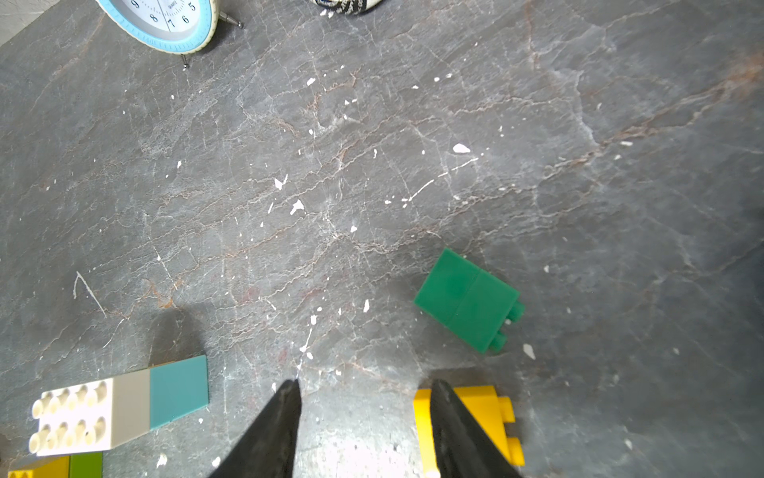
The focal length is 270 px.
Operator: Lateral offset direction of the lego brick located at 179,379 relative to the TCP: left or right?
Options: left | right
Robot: left
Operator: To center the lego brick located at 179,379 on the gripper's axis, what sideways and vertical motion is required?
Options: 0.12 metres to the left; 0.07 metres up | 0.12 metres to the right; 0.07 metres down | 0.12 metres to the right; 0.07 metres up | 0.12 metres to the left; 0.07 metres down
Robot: 0.12 metres to the left; 0.07 metres down
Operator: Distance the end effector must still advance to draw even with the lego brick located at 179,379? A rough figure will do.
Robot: 0.05 metres
